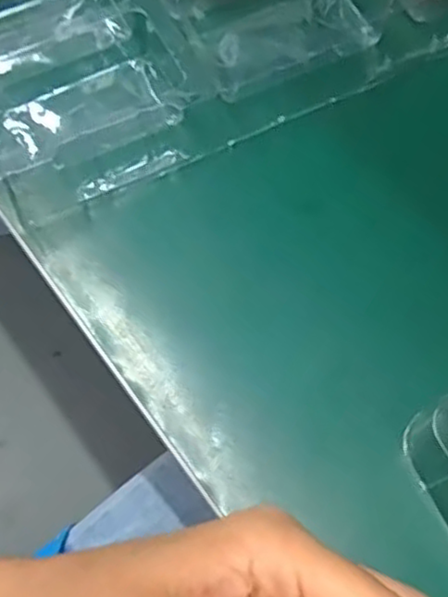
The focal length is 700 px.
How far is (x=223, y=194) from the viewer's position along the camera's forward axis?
0.291 m

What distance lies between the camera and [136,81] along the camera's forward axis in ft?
1.016

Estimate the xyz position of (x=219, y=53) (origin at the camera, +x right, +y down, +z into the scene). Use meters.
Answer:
(-0.001, -0.107, 0.313)

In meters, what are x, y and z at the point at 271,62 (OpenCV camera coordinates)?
(0.021, -0.104, 0.313)

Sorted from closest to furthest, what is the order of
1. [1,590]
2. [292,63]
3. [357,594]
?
[357,594] < [1,590] < [292,63]

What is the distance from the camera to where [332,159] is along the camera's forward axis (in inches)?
11.69

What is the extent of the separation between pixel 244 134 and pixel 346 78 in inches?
2.12

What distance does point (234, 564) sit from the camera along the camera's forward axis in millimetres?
178

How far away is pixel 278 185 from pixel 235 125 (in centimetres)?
3.3

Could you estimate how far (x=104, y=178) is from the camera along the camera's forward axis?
0.288 m

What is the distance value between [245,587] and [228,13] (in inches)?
9.91

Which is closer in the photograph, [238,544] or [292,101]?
[238,544]

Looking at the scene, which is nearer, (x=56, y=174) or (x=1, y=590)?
(x=1, y=590)

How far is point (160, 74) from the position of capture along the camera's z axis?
12.16 inches

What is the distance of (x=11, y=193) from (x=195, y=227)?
0.238ft

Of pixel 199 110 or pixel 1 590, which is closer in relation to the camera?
pixel 1 590

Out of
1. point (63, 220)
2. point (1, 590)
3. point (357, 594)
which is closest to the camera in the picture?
point (357, 594)

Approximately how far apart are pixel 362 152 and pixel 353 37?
0.058m

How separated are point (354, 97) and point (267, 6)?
0.205 feet

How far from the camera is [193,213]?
0.289 meters

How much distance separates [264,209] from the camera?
28.9cm

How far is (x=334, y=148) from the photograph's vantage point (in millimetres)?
299

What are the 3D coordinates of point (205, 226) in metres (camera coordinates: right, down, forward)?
(-0.007, -0.029, 0.287)
